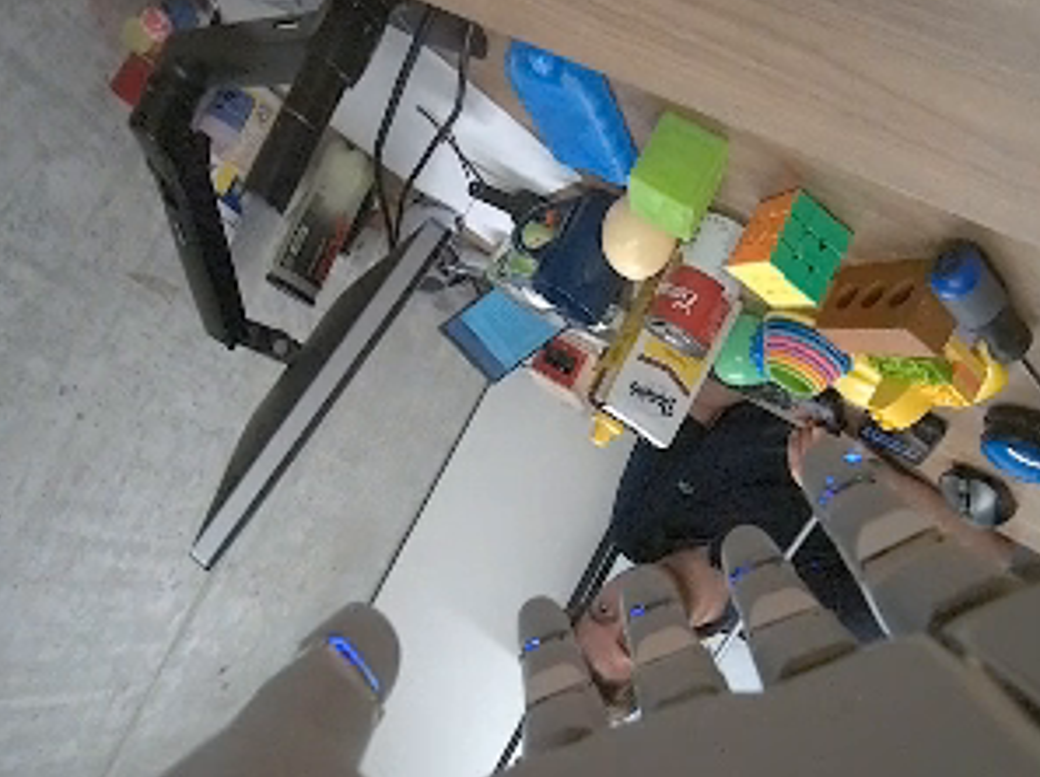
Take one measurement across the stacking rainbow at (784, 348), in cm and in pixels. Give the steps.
Actual size: about 7.2 cm
Edge pixels: (760, 328), (828, 383)
Apparent size = sqrt((828 - 760)^2 + (383 - 328)^2) = 87 px
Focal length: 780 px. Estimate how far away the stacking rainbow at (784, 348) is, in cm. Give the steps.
Depth = focal length * actual size / apparent size = 780 * 7.2 / 87 = 64.6 cm
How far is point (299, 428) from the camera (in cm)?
72.5
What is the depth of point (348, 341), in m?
0.723
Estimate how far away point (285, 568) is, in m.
1.883
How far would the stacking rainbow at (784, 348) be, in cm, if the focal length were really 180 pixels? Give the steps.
Depth = focal length * actual size / apparent size = 180 * 7.2 / 87 = 14.9 cm
